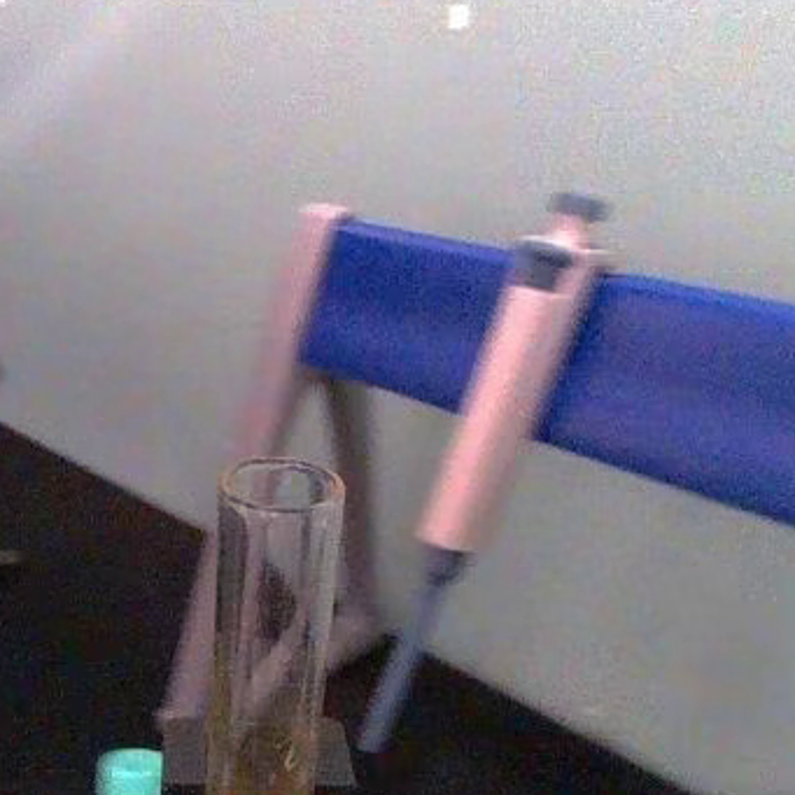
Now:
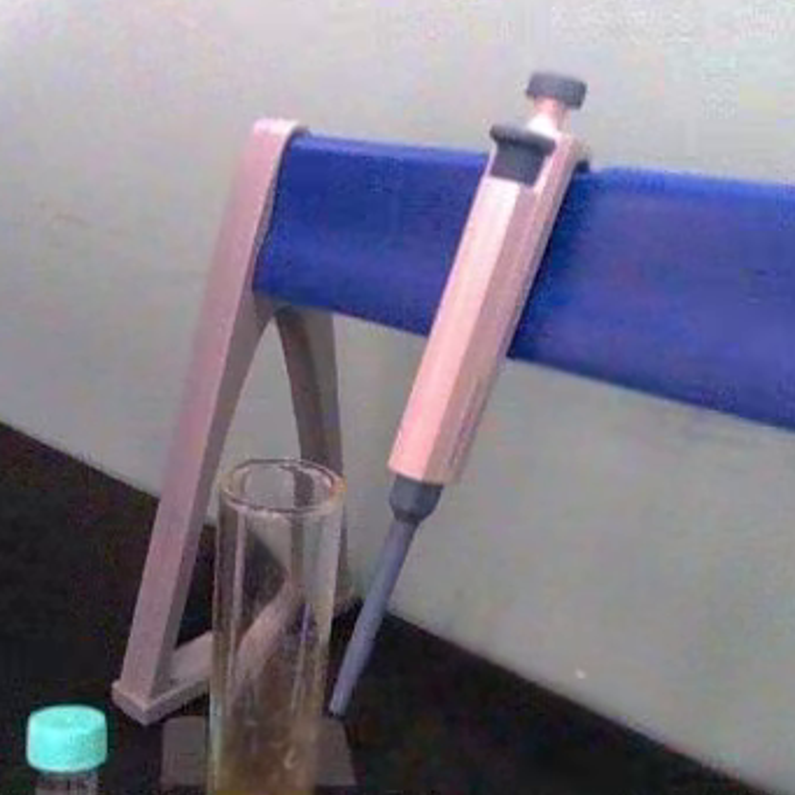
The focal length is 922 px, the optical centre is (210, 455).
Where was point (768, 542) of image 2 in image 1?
[771, 600]
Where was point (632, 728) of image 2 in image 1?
[644, 764]
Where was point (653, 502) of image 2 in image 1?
[666, 558]
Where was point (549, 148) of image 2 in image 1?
[572, 262]
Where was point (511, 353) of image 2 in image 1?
[535, 437]
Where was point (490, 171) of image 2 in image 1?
[517, 281]
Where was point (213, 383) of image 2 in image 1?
[263, 444]
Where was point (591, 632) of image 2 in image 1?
[606, 675]
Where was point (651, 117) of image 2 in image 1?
[669, 210]
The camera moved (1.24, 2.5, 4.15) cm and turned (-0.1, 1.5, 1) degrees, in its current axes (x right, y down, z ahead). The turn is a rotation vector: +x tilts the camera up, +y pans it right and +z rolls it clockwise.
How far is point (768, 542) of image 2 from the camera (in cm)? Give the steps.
Same point in image 1: (771, 600)
Lens distortion: small
Corrected for the turn = (771, 600) rotated by (0.1, -1.5, -1) degrees = (741, 587)
Parallax in y = 587 − 542 = 45 px
Pixels from centre = 587 − 455 = 132 px
Depth = (focal length × move down − pixels from centre × move ahead) ÷ parallax = (922 × 2.5 − 132 × 4.15) ÷ 45 = (2305 − 547.8) ÷ 45 = 1757.2 ÷ 45 = 39.0 cm
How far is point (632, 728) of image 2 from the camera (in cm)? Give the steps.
Same point in image 1: (644, 764)
Lens distortion: small
Corrected for the turn = (644, 764) rotated by (0.1, -1.5, -1) degrees = (620, 751)
Parallax in y = 751 − 728 = 23 px
Pixels from centre = 751 − 455 = 296 px
Depth = (focal length × move down − pixels from centre × move ahead) ÷ parallax = (922 × 2.5 − 296 × 4.15) ÷ 23 = (2305 − 1228.4) ÷ 23 = 1076.6 ÷ 23 = 46.8 cm
